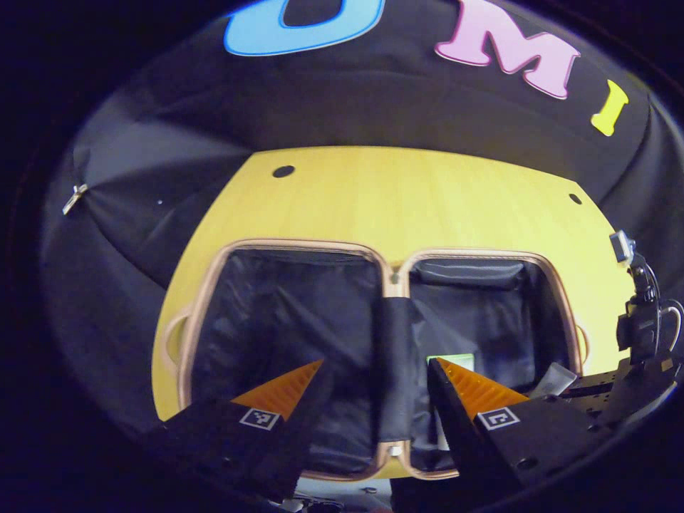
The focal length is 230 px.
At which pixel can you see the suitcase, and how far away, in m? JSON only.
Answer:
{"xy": [296, 244], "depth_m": 0.278}

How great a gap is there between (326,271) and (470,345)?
0.211 meters

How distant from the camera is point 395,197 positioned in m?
0.420

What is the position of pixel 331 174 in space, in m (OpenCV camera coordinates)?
(-0.028, -0.206, 0.481)

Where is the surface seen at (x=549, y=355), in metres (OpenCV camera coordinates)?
(0.253, 0.145, 0.169)

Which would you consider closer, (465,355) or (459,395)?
(459,395)

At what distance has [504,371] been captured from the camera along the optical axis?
0.197 metres

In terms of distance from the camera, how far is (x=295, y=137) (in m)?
0.518

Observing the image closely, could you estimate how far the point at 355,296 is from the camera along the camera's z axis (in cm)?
25.9

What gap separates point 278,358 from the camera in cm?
24.6

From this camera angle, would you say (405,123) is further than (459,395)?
Yes

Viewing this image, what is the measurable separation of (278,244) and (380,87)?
1.334ft

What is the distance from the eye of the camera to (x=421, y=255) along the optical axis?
0.850 feet

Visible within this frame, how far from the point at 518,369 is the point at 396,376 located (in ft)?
0.590

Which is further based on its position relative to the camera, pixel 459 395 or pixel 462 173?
pixel 462 173

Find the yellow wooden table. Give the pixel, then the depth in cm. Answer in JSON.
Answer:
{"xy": [388, 192], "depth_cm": 43.0}

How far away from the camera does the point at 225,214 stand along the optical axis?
440 millimetres

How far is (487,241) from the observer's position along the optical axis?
1.105 feet
